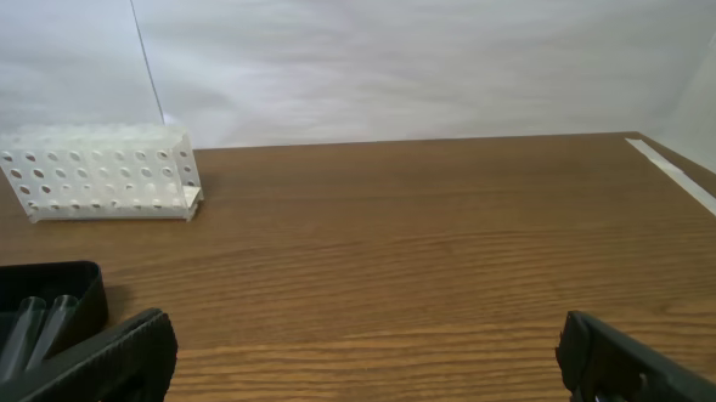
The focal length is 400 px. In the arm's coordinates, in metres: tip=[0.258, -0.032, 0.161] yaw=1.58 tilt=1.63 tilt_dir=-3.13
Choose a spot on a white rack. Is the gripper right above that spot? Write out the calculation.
White rack: pixel (88, 171)
Going straight down, the gripper lands: below the picture
Gap right in the picture ≈ -0.312 m
Gap up in the picture ≈ 0.286 m
Picture right, in the arm's axes = (cos(yaw), sin(yaw)) = (cos(1.58), sin(1.58)) = (-0.009, 1.000)
Picture up, in the arm's axes = (-sin(yaw), cos(yaw)) = (-1.000, -0.009)
Move = gap right × picture right + gap up × picture up = -0.312 × (-0.009, 1.000) + 0.286 × (-1.000, -0.009) = (-0.283, -0.315) m
Target = tip + move = (0.258, -0.032) + (-0.283, -0.315) = (-0.025, -0.347) m
Distance to move = √((-0.283)² + (-0.315)²) = 0.423 m
Lined up (within 0.02 m)? 0.423 ≥ 0.02, so no
